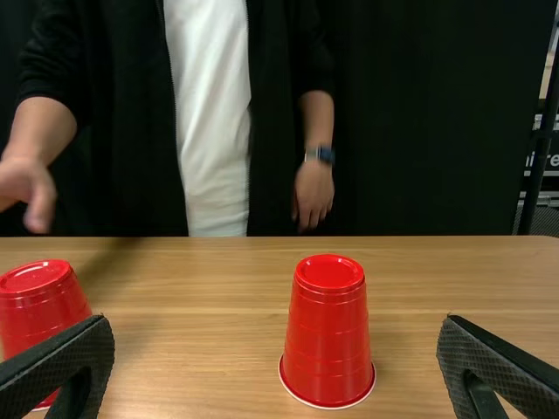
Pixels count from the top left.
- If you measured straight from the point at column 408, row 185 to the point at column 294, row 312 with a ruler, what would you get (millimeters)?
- 707 millimeters
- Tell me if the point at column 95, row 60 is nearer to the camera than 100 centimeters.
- Yes
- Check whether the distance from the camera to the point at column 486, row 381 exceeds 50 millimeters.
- Yes
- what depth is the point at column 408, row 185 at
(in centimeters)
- 89.4 centimeters
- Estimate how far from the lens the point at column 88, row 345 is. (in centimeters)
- 8.4 centimeters
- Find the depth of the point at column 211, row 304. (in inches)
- 17.8 inches
